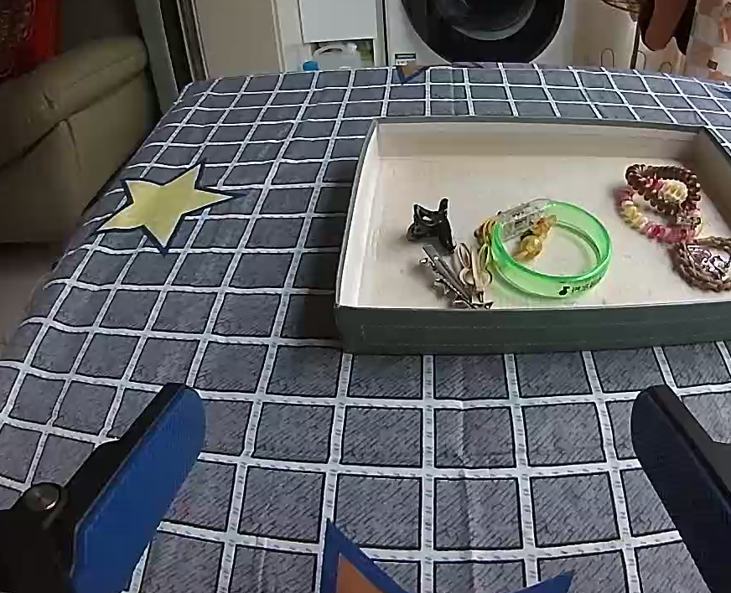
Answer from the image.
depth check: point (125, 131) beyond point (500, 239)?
yes

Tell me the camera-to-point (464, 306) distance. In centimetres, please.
28.9

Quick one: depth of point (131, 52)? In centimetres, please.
115.2

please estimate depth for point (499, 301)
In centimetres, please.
29.0

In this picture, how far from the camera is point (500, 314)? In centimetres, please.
24.4

